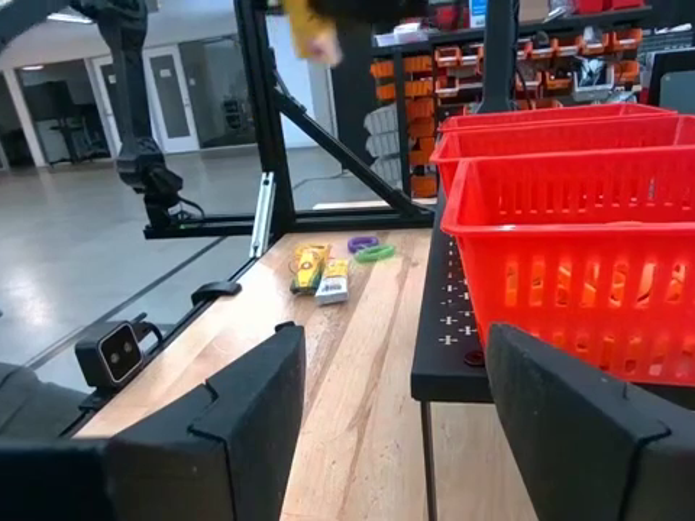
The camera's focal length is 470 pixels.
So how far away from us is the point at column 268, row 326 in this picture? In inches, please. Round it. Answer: ~21 inches
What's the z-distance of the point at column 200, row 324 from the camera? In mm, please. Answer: ~556 millimetres
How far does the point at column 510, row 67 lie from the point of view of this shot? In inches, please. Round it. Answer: ~26 inches
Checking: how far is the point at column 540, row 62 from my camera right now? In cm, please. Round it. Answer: ~221 centimetres
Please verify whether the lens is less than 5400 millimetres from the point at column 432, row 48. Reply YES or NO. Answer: YES
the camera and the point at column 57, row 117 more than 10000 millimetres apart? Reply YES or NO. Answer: NO
